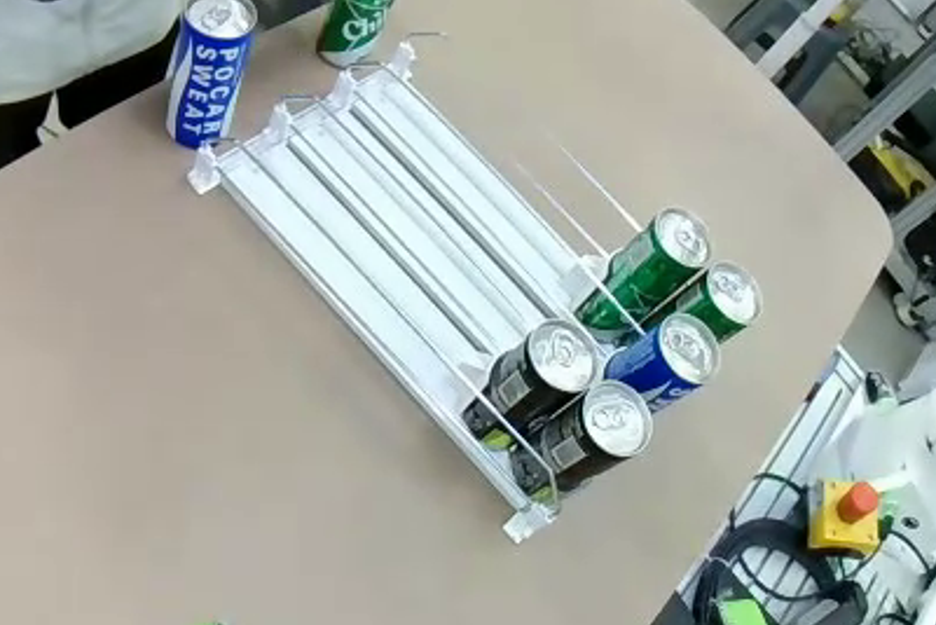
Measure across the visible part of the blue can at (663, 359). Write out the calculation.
Real span: about 5.2 cm
Opposite edges: (644, 333), (687, 393)
Span in the image = sqrt((687 - 644)^2 + (393 - 333)^2) = 74 px
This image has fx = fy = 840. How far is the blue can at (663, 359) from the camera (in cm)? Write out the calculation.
Depth = focal length * real span / span in the image = 840 * 5.2 / 74 = 59.0 cm
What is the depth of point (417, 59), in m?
0.76
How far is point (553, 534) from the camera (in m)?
0.64
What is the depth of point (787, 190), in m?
0.89
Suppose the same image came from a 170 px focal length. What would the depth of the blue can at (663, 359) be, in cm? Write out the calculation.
Depth = focal length * real span / span in the image = 170 * 5.2 / 74 = 11.9 cm
